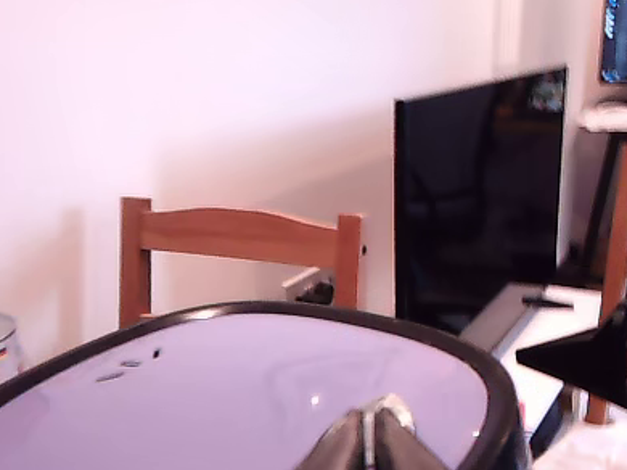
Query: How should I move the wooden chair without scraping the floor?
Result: Grip it firmly by its backrest or frame and lift it clear of the floor before moving it.
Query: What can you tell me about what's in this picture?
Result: A pale purple surface with a thick dark rim fills the foreground, with a wooden chair back, a large dark screen and a pale wall behind it.
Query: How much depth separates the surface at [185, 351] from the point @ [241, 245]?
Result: Approx. 54.1 cm.
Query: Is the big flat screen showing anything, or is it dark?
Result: It is dark, with only faint reflections on its surface.
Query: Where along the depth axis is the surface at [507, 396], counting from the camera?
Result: Approx. 29.0 cm.
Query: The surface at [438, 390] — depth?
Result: Approx. 30.6 cm.
